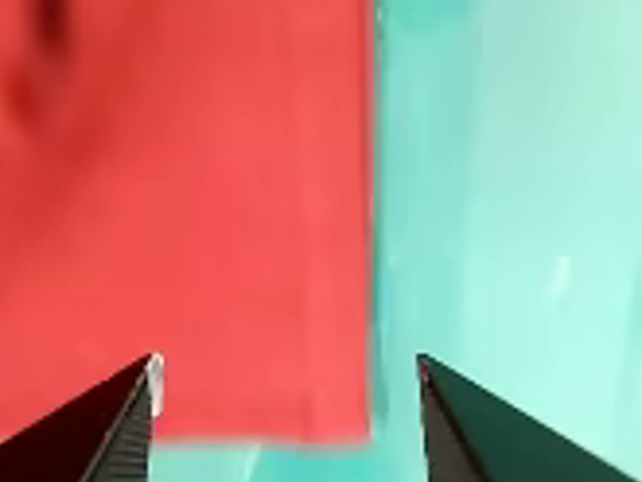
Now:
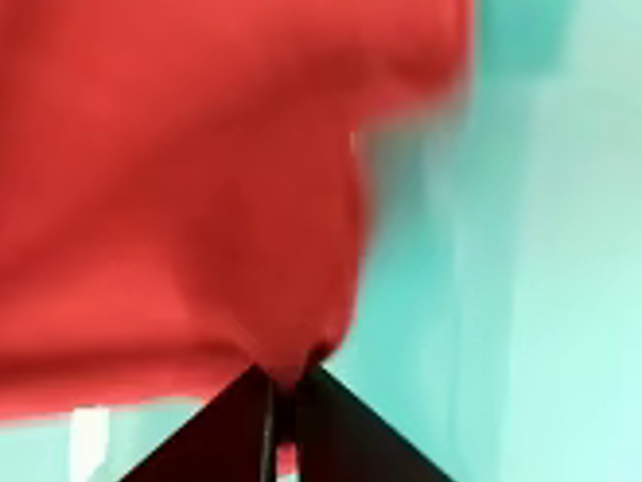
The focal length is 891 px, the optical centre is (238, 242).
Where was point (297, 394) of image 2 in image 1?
on the gripper
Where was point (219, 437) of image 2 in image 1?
on the gripper
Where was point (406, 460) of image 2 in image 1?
on the gripper
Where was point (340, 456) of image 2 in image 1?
on the gripper
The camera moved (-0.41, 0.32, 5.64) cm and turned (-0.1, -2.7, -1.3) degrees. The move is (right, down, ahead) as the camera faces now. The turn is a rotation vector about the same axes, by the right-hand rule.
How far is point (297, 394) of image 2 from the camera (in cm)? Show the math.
In image 1: it moves with the camera, so can't triangulate
Depth ≈ 14.8 cm
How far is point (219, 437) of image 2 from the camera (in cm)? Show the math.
In image 1: it moves with the camera, so can't triangulate
Depth ≈ 12.8 cm
